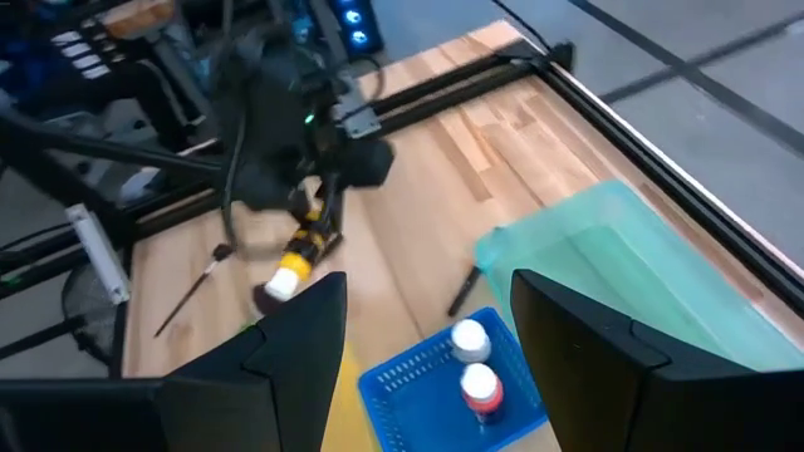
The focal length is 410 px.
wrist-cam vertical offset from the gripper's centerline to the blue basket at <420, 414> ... Down by 273 mm.
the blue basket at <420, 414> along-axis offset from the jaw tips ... 225 mm.
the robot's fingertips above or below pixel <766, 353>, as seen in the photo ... Above.
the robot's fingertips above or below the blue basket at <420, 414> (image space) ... Above.
